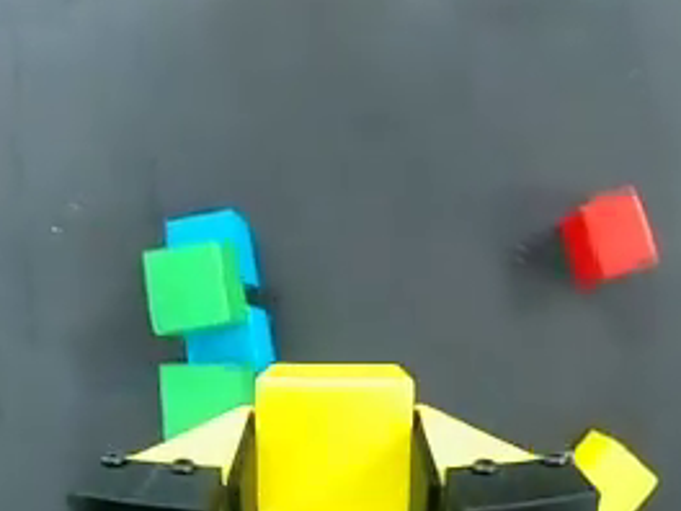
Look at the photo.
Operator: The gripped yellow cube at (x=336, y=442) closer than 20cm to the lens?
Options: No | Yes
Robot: Yes
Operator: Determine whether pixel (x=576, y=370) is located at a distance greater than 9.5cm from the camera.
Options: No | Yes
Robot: Yes
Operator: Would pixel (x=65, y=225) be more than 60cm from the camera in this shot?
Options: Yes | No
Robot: No
